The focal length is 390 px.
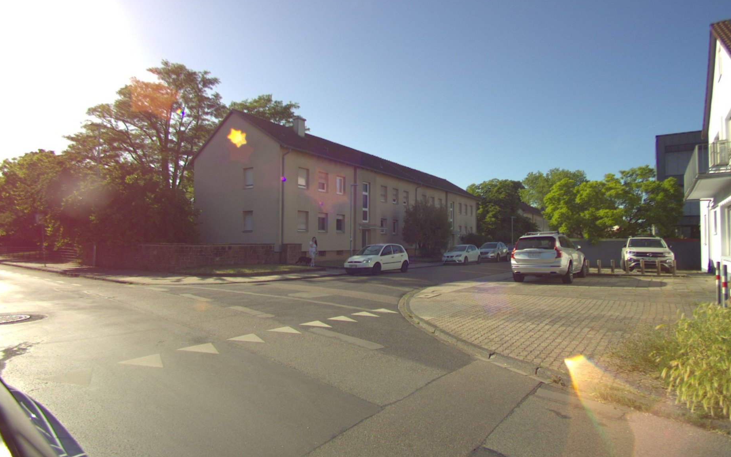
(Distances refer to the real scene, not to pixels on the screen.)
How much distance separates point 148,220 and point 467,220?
38.7 meters

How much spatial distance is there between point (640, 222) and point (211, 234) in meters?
28.6

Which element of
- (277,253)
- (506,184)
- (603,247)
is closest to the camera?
(277,253)

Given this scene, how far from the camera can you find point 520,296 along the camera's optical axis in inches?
426

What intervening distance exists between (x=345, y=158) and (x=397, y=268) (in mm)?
14258

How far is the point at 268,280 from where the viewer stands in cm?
1639

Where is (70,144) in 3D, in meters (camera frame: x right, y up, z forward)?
(-26.12, 7.26, 34.36)

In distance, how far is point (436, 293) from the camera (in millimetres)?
12125

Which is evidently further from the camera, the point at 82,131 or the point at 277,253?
the point at 82,131

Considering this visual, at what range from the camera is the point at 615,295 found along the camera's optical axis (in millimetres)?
10465

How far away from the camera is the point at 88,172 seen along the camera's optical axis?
2662 centimetres

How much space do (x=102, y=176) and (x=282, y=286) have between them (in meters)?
20.9

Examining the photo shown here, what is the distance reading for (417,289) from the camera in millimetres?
13546

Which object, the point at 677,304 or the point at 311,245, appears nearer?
the point at 677,304

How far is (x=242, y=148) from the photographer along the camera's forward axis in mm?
26185

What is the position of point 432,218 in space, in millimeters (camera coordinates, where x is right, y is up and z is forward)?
(5310, 772, 31292)

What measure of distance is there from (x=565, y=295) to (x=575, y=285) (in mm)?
3225

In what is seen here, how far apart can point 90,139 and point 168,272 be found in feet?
65.2

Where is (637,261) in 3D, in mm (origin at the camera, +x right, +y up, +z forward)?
(11470, -1361, 16876)

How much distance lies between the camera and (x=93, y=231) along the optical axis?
2178cm

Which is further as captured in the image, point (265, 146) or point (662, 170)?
point (662, 170)

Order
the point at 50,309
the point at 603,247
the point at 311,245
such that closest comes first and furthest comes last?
the point at 50,309
the point at 311,245
the point at 603,247

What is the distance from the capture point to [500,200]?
59854 mm
